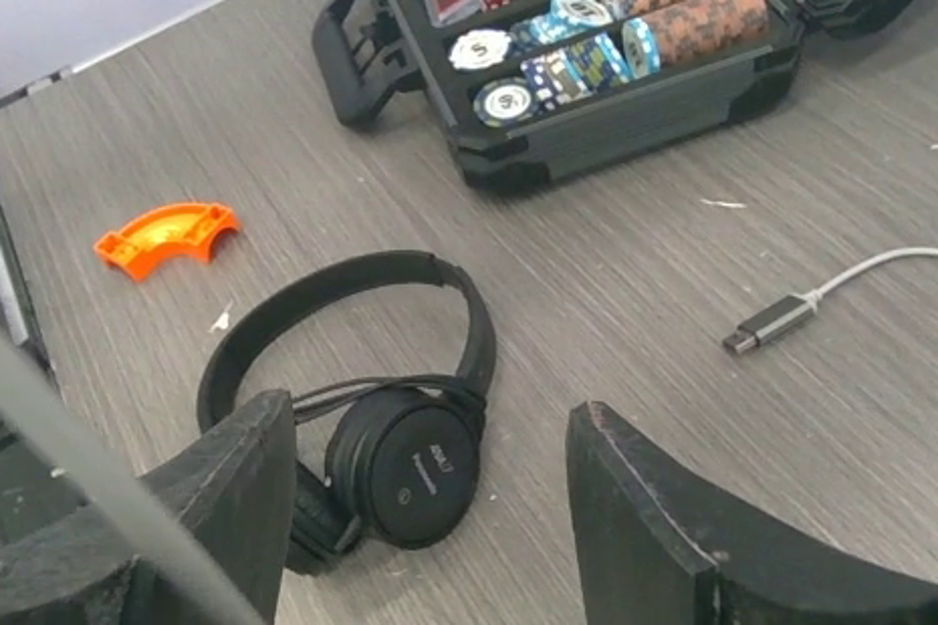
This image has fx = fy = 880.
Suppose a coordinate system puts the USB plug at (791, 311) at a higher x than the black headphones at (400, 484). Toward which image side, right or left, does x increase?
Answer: right
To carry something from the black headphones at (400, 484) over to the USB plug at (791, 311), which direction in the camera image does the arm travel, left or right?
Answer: right
